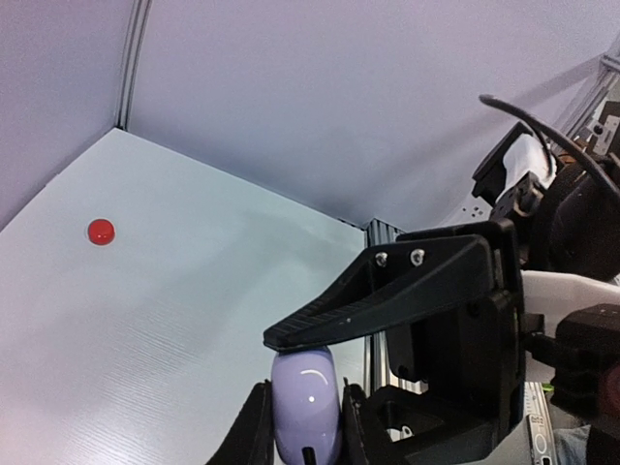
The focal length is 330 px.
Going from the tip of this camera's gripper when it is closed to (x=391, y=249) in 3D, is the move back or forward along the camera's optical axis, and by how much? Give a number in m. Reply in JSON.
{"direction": "forward", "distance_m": 0.041}

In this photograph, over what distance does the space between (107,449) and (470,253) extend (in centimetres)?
45.3

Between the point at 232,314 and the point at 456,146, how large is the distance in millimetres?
622

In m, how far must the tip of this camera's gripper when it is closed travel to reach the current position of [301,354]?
0.01

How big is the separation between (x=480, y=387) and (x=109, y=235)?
573mm

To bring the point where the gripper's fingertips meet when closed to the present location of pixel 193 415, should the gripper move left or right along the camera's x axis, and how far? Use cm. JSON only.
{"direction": "left", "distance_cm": 15.7}

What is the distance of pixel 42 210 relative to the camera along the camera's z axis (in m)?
0.47

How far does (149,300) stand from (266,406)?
0.47 metres

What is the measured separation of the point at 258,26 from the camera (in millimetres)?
597

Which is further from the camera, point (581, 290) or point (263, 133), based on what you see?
point (263, 133)

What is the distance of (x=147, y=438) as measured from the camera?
334 millimetres

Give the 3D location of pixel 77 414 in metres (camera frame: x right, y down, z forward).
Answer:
(-0.297, 0.240, 0.309)

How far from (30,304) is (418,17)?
85.6cm

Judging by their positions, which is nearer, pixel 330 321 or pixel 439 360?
pixel 330 321

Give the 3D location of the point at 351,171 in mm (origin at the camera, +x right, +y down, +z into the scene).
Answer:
(107, -140, 805)

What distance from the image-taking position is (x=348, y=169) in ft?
2.62

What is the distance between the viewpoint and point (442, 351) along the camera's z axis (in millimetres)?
131

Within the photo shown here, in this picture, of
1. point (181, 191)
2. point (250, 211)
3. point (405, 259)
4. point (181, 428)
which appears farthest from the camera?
point (250, 211)

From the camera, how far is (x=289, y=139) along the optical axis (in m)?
0.76

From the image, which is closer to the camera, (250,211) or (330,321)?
(330,321)

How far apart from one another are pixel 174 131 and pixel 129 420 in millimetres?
671

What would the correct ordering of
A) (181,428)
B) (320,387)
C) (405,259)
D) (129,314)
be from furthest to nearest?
(129,314), (181,428), (405,259), (320,387)

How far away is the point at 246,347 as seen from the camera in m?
0.49

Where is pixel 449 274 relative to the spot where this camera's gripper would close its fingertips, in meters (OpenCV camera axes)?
(0.045, -0.038, 0.007)

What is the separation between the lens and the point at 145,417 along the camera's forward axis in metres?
0.35

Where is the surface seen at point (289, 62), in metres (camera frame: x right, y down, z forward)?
(-0.039, -0.354, 0.643)

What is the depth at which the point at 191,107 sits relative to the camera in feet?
2.39
